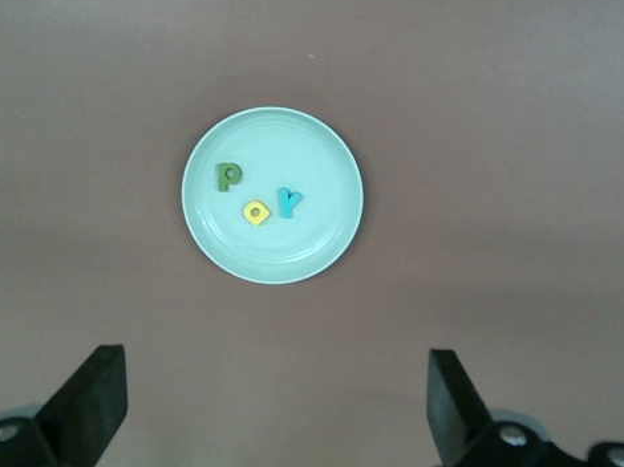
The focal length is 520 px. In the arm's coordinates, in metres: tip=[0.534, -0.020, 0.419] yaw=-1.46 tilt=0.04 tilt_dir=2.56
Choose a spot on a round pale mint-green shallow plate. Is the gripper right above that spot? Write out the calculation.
Round pale mint-green shallow plate: pixel (283, 147)
Spot straight below the gripper: (311, 171)
Error right in the image ~ -0.030 m
Error up in the image ~ 0.027 m
Image right, in the arm's axes = (cos(yaw), sin(yaw)) = (cos(-1.46), sin(-1.46)) = (0.111, -0.994)
Image up, in the arm's axes = (-sin(yaw), cos(yaw)) = (0.994, 0.111)
Move = error right * image right + error up * image up = -0.030 * (0.111, -0.994) + 0.027 * (0.994, 0.111) = (0.024, 0.033) m
Goal = tip + move = (0.534, -0.020) + (0.024, 0.033) = (0.558, 0.013) m
Length of the move = sqrt(0.024**2 + 0.033**2) = 0.041 m
Lined up (within 0.02 m)? 0.041 >= 0.02, so no
